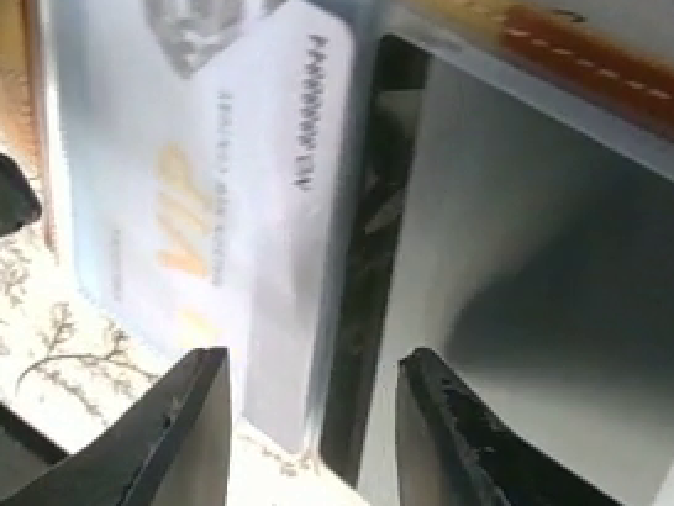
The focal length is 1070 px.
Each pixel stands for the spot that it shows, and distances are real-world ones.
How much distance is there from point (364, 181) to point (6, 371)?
192mm

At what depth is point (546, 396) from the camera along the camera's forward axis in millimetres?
141

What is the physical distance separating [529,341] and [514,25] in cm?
4.1

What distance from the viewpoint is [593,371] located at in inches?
5.23

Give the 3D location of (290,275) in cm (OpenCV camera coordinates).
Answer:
(-0.7, 0.3, 16.4)

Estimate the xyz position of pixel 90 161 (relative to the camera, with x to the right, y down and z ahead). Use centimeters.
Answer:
(-4.4, -1.6, 19.0)

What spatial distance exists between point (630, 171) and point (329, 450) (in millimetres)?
86

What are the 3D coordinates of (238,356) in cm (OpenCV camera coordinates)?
(-1.7, 1.8, 18.6)

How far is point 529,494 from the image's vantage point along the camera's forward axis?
0.091 metres

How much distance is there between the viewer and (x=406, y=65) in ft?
0.435

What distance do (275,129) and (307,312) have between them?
0.031m

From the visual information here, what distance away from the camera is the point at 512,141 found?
0.126 metres

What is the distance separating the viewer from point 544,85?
0.398 ft

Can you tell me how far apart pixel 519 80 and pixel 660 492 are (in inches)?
2.13

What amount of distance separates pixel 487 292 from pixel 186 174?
0.057 m

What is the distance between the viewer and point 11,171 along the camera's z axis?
181mm

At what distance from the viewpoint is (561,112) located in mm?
121

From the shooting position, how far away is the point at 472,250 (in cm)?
13.9
